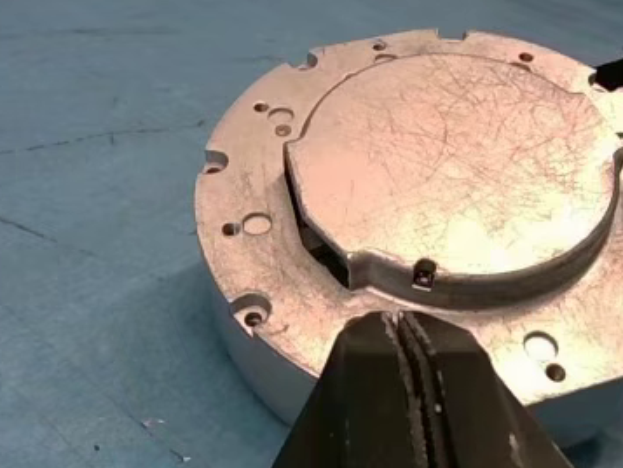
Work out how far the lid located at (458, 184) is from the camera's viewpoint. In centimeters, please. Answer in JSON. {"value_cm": 12.7}
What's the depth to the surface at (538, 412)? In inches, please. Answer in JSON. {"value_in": 4.2}
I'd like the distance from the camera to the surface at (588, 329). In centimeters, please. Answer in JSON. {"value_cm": 11.4}
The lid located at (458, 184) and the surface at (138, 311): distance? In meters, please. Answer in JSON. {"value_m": 0.070}
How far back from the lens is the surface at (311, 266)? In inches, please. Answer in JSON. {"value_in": 4.8}
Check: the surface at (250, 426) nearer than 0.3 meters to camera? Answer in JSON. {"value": true}
